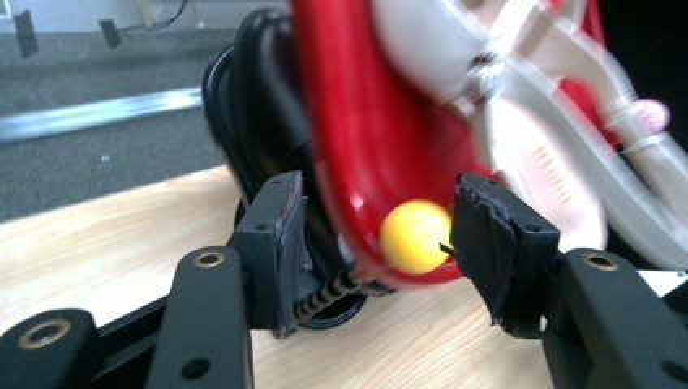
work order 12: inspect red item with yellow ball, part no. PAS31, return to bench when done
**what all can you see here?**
a shiny red object with a yellow ball, some white strap-like parts with a pink knob, a black object with a coiled cord, a light wood surface, a grey floor with a metal strip, and black gripper fingers.

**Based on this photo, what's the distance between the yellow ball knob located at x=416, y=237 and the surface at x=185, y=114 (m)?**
1.335 m

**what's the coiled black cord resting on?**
the light wood surface

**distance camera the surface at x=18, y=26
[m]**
1.229 m

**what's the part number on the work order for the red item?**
the part number is PAS31.

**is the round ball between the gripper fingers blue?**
no, the ball between the fingers is yellow.

